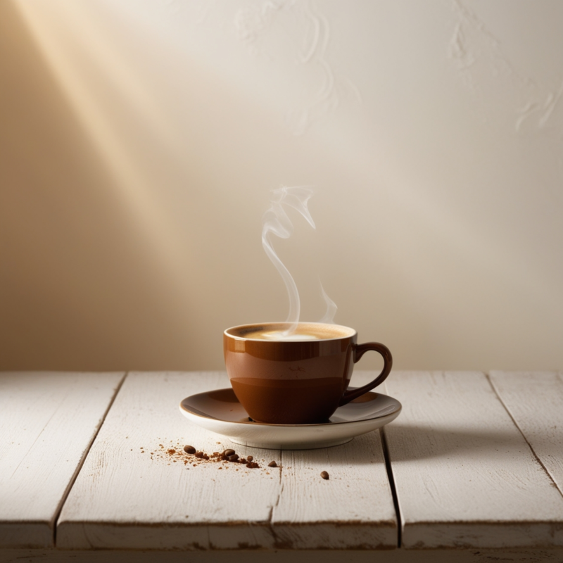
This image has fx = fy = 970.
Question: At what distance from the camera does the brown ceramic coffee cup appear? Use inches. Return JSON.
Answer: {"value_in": 25.9}

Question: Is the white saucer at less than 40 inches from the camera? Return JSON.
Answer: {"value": true}

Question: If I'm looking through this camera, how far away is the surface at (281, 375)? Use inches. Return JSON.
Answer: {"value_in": 26.0}

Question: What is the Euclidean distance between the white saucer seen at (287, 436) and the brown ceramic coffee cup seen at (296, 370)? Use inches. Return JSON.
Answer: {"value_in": 1.8}

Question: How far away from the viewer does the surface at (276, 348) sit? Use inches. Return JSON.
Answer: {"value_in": 25.9}

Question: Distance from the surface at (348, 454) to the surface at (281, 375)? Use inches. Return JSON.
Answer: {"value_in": 2.8}

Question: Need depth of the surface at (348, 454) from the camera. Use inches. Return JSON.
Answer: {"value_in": 26.3}

